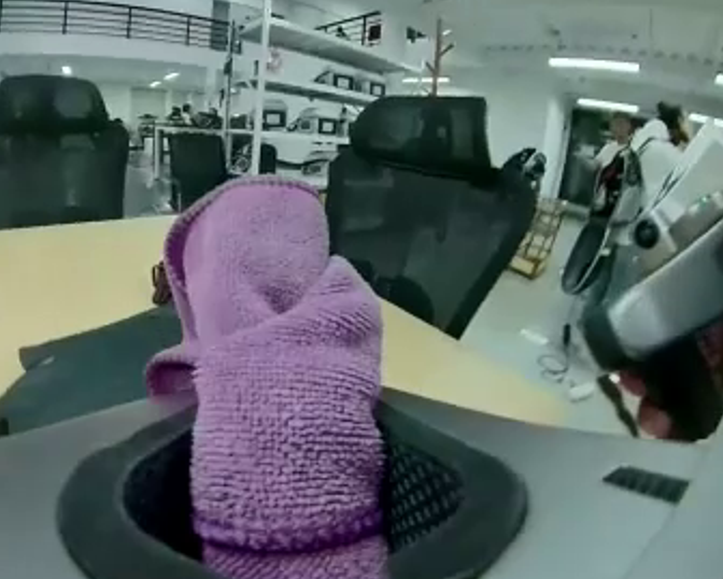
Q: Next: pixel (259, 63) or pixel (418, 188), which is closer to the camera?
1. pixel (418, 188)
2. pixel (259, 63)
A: 1
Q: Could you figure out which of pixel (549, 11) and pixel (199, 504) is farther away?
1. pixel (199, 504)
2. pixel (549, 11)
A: 2
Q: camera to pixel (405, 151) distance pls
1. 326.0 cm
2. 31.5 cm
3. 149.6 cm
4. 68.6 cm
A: 4
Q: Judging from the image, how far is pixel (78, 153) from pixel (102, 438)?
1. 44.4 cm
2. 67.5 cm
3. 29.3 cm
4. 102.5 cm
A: 4
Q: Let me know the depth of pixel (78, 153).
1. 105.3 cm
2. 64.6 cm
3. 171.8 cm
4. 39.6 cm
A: 2
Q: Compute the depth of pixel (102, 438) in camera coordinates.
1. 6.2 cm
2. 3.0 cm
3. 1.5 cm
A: 1
